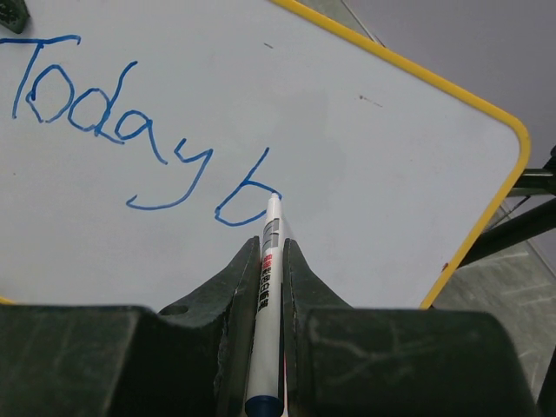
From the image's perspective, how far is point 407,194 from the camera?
225 millimetres

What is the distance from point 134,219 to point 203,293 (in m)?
0.170

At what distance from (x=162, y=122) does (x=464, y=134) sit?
0.631 ft

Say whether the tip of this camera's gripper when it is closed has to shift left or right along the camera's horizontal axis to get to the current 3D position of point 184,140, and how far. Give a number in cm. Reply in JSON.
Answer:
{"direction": "left", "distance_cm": 6.0}

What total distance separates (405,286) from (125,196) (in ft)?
0.676

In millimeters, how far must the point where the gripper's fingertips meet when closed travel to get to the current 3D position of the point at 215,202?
97

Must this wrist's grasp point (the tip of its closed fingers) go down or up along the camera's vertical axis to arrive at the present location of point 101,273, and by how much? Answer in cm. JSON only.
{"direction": "down", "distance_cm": 3.0}

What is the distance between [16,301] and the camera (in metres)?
0.255

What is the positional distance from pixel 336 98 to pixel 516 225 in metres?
0.171

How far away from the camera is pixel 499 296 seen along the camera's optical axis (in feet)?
1.377

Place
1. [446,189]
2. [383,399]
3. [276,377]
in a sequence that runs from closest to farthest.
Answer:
[383,399]
[276,377]
[446,189]

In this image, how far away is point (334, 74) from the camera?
207mm

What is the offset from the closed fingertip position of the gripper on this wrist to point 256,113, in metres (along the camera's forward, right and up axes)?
(0.068, -0.012, 0.078)

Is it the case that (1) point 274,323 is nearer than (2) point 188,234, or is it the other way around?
(1) point 274,323

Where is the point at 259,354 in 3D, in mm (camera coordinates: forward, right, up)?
(94, -7, -41)

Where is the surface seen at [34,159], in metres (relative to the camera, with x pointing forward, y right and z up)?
(0.229, -0.170, 0.032)

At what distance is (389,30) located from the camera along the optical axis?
0.582 meters

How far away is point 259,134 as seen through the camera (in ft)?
0.723

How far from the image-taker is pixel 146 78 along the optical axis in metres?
0.215

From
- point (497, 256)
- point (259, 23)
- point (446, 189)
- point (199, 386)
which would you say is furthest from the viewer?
point (497, 256)

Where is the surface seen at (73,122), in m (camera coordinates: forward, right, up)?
(0.223, -0.140, 0.056)

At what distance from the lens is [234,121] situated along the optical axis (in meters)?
0.219

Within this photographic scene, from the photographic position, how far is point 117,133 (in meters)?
0.224

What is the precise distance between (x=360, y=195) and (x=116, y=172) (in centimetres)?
16.5

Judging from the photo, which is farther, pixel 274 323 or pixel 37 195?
pixel 37 195

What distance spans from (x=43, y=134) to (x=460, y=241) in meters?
0.290
